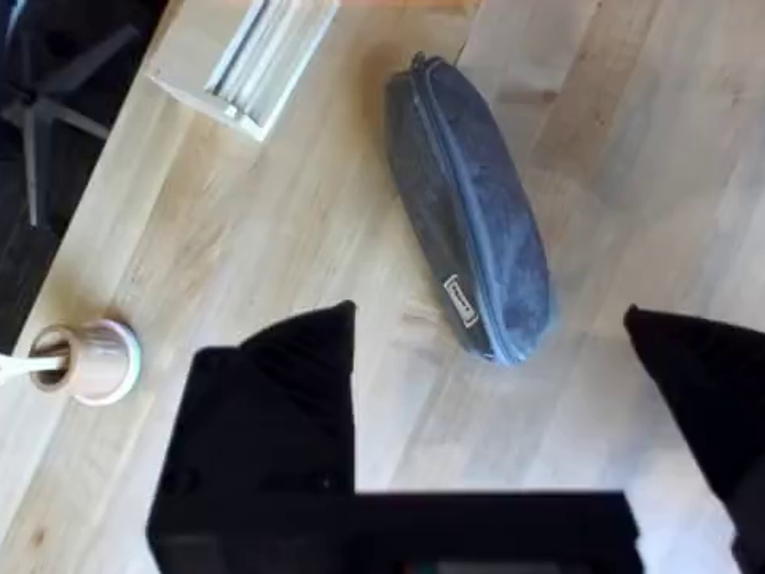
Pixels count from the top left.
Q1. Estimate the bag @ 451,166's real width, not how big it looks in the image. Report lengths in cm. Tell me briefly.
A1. roughly 8.4 cm

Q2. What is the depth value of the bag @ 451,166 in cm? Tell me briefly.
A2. That's 38.6 cm.

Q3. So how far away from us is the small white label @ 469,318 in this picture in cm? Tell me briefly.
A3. I'd say 41.0 cm.

